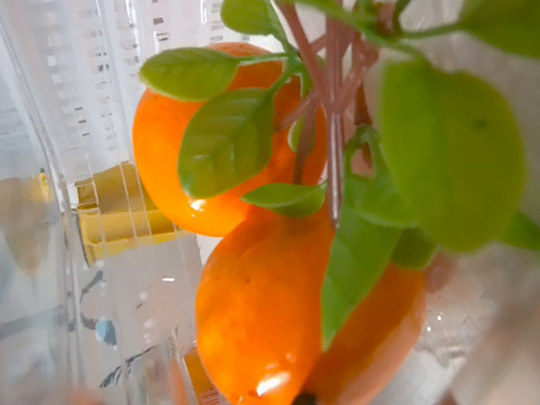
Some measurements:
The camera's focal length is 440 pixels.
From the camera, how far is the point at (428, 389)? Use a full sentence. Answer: Along the camera's viewing axis, the point at (428, 389) is 14.2 cm out.
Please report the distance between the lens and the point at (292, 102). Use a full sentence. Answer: The point at (292, 102) is at a depth of 11.8 cm.
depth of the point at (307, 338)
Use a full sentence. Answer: In this image, the depth of the point at (307, 338) is roughly 10.1 cm.
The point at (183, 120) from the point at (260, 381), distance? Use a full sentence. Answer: The 3D distance between the point at (183, 120) and the point at (260, 381) comes to 6.9 cm.
